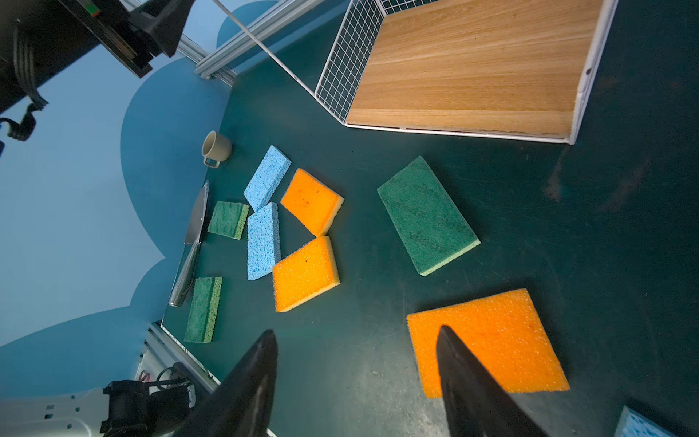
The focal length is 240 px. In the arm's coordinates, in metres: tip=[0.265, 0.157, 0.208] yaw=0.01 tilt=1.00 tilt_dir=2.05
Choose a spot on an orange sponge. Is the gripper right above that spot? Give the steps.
Orange sponge: pixel (496, 323)
Where the gripper would land: (465, 325)
Gap right in the picture: about 0.030 m
Gap up in the picture: about 0.003 m
Picture right, in the arm's axes = (cos(yaw), sin(yaw)) = (cos(0.01), sin(0.01)) = (1.000, 0.010)
Picture up, in the arm's axes = (-sin(yaw), cos(yaw)) = (-0.010, 1.000)
Move = gap right * picture right + gap up * picture up = 0.030 * (1.000, 0.010) + 0.003 * (-0.010, 1.000) = (0.030, 0.003) m
Target = tip + move = (0.265, 0.157) + (0.030, 0.003) = (0.295, 0.160) m
Distance to move = sqrt(0.030^2 + 0.003^2) = 0.030 m
Lined up (within 0.02 m)? 0.030 >= 0.02, so no
